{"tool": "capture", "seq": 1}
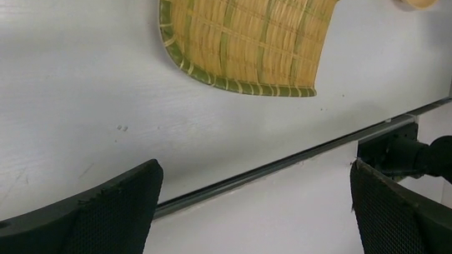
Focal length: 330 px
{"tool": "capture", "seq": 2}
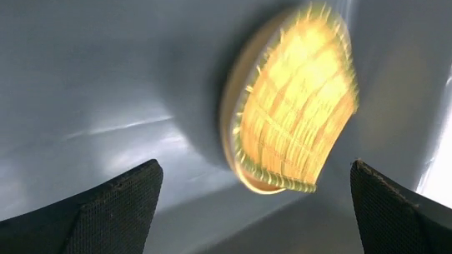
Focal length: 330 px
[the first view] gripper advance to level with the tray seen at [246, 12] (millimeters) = 216
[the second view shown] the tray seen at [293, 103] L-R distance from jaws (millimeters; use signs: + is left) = -34
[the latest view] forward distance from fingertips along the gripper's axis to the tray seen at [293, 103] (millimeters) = 161
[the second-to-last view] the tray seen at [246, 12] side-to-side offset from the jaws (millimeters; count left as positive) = 16
